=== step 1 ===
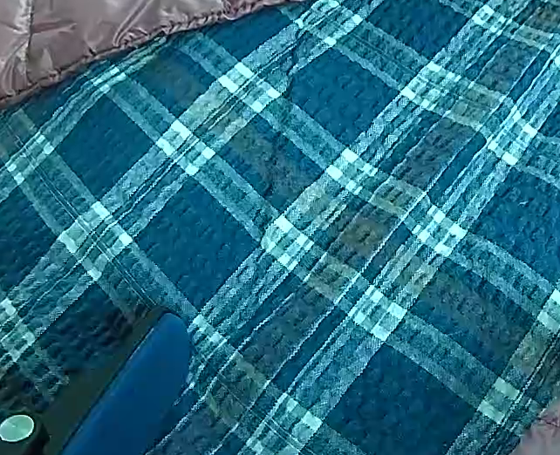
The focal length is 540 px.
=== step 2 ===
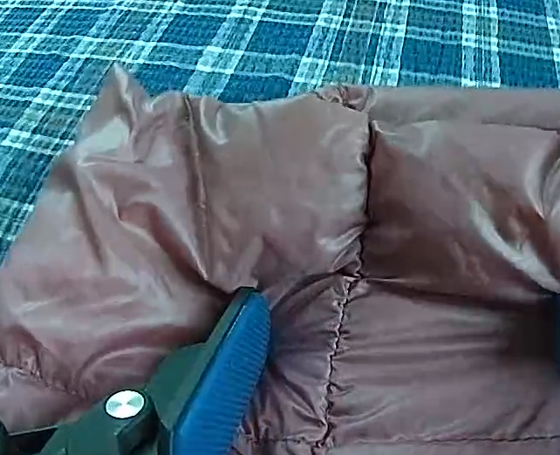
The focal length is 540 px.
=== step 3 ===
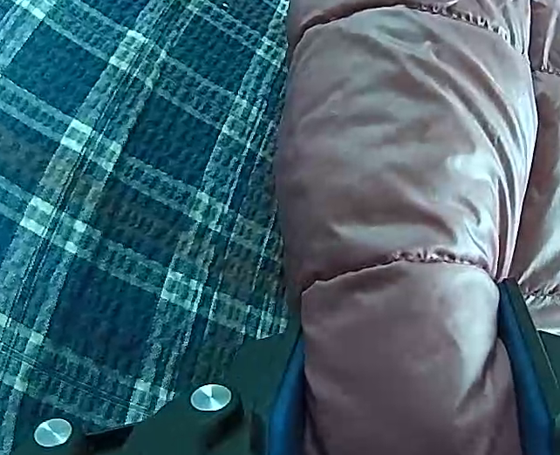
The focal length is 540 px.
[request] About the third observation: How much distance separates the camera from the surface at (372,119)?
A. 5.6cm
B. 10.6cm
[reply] B
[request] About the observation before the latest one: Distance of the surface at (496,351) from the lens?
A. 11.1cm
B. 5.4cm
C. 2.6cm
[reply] A
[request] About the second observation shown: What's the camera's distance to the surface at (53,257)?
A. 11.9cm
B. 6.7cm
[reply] A
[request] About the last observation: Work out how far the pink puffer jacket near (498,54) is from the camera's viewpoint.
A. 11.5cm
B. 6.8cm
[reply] A
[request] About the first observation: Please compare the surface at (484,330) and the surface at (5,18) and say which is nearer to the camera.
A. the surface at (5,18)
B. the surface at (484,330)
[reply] B
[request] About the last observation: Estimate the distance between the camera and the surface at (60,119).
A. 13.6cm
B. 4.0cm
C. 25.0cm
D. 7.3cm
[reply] A
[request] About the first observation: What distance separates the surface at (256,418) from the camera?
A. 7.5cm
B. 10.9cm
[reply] B
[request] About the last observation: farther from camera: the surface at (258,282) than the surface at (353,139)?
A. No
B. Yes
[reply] B
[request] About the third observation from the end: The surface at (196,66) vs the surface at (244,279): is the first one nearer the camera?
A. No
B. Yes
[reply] A
